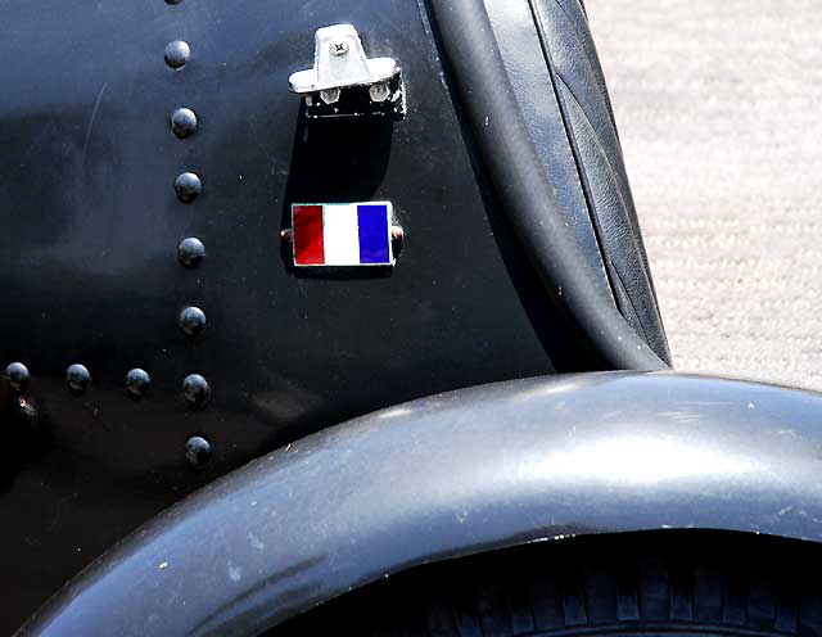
> What's the z-distance of the blue white red enamel badge near column 343, row 234 from the camera in cm? A rough figure will do. Don't use digits.
one hundred eight centimetres
> Checking: how far is the surface at column 30, row 358 from my camera right now in cm? A rough figure will do. Don't use digits.
one hundred twelve centimetres
> Next, the distance between the blue white red enamel badge near column 343, row 234 and the polished metal bracket near column 348, row 78. Report lengths in cm. A rough figure will do. Don't use digits.
nine centimetres
> Please report the distance between the lens and the surface at column 375, row 438. Report lengths in cm. A rough figure will do. Don't use digits.
one hundred one centimetres
> What's the depth of the polished metal bracket in this frame in cm? A rough figure will do. Don't use digits.
one hundred four centimetres
> What's the spatial distance between the surface at column 457, row 281 and the surface at column 30, row 358 in cm? A rough figure will do. Don't use digits.
twenty-five centimetres
> Checking: how far is the surface at column 165, row 392 from the surface at column 375, row 438 in cm? A rough figure will do. Don't use digits.
sixteen centimetres
